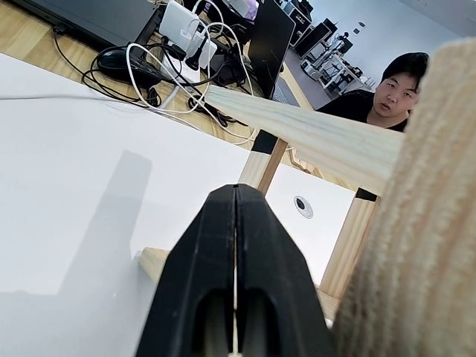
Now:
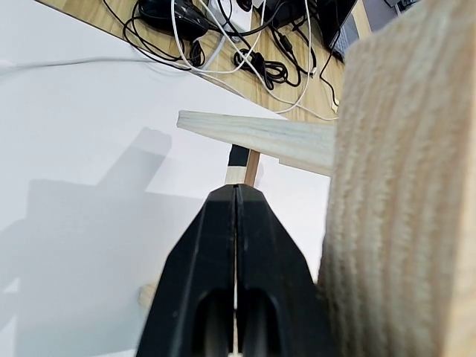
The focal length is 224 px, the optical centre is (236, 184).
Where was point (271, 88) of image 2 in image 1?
[225, 125]
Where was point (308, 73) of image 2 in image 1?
hidden
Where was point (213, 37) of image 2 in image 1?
[168, 88]
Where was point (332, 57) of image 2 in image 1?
hidden
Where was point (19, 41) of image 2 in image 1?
out of view
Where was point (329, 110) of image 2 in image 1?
hidden
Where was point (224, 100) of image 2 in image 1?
[183, 132]
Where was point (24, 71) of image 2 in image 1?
out of view
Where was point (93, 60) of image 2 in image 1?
[51, 97]
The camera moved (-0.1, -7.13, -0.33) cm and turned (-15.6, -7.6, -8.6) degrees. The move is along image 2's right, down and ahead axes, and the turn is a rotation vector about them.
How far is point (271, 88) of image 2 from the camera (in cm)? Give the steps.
Same point in image 1: (225, 125)
Lens distortion: small
Corrected for the turn = (225, 125) rotated by (15.6, 7.6, 8.6) degrees = (270, 54)
Disparity in y = 54 - 88 = -34 px
Pixels from centre = 54 - 184 = -130 px
Depth = (focal length × move down - pixels from centre × move ahead) / disparity = (224 × (-7.13) - (-130) × (-0.33)) / (-34) = (-1597.12 - 42.9) / (-34) = -1640.02 / (-34) = 48.2 cm
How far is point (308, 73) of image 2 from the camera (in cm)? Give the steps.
Same point in image 1: hidden, so can't triangulate
Depth ≈ 57.7 cm
